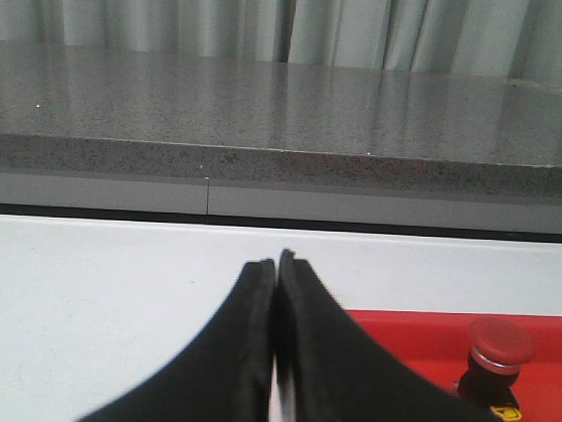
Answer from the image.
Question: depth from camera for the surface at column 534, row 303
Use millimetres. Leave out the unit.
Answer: 486

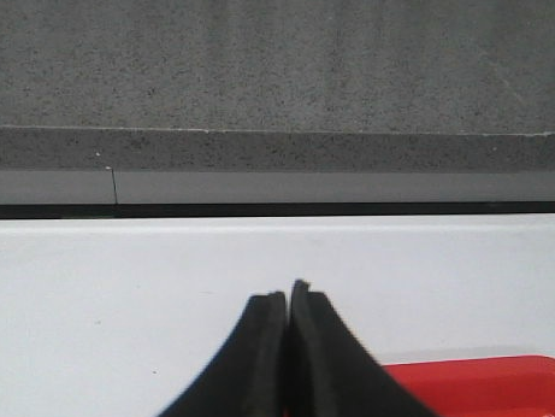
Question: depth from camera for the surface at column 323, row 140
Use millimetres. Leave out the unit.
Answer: 501

